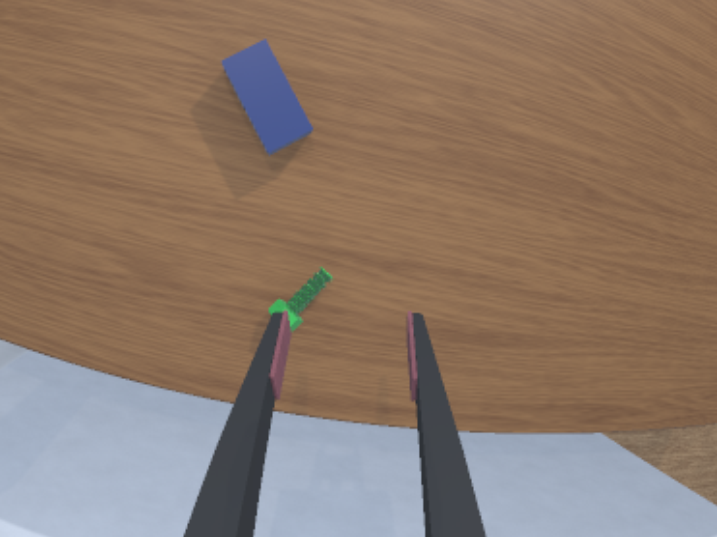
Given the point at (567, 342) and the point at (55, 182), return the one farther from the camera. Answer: The point at (567, 342)
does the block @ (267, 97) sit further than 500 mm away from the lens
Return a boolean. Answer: False
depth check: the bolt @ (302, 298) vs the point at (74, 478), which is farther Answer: The point at (74, 478)
